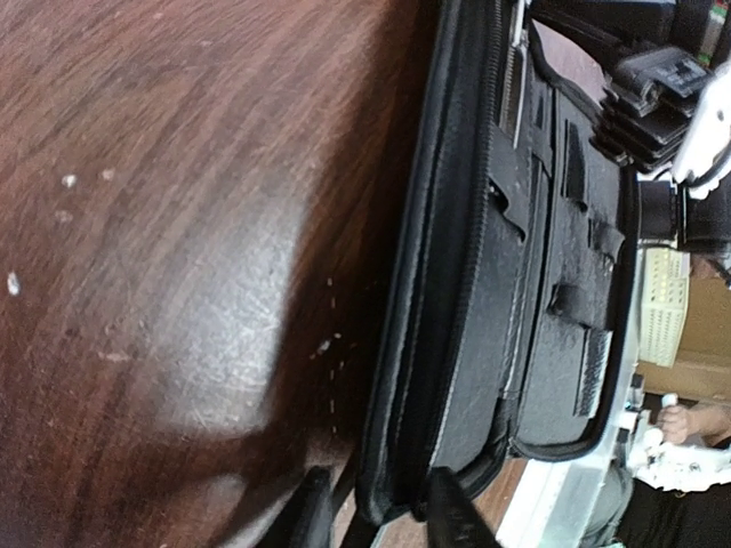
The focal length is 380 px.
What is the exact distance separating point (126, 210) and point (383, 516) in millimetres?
94

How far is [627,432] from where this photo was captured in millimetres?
579

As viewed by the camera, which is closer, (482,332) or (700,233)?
(482,332)

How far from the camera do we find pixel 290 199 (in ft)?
0.29

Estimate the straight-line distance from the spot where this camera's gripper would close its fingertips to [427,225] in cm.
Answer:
6.9

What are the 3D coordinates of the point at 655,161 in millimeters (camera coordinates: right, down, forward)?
(79, -35, 85)

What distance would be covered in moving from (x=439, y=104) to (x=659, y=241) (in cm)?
33.3

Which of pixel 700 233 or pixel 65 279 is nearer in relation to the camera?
pixel 65 279

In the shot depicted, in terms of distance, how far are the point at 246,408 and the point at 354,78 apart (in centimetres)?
9.3

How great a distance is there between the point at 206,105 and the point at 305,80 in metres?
0.03

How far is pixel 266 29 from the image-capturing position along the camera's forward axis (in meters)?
0.08

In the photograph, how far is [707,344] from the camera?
1681mm

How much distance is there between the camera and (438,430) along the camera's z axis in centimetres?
8.9

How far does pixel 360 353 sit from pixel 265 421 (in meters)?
0.03

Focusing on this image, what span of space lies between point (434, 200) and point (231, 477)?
8.7 cm

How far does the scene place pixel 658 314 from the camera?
1.787 feet

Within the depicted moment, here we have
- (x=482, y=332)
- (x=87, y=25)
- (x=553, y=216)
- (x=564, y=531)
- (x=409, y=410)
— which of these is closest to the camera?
(x=87, y=25)

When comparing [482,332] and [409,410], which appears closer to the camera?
[409,410]

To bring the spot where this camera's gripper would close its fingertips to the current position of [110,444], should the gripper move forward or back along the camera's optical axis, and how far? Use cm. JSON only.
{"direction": "back", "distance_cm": 3.2}

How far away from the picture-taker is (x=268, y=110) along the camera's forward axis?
82 mm

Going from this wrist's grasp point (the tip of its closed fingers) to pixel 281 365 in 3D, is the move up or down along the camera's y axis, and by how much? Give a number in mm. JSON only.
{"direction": "up", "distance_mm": 33}

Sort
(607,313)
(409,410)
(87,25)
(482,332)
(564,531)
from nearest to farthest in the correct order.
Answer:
(87,25)
(409,410)
(482,332)
(607,313)
(564,531)

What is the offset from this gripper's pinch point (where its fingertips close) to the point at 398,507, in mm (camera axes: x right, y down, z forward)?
(5, 6, -2)

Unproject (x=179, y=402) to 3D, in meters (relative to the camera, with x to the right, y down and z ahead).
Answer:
(-0.042, 0.025, 0.073)

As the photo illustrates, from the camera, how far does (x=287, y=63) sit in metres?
0.08

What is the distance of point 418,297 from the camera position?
94mm

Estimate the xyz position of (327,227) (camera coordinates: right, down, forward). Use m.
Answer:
(-0.012, -0.015, 0.098)
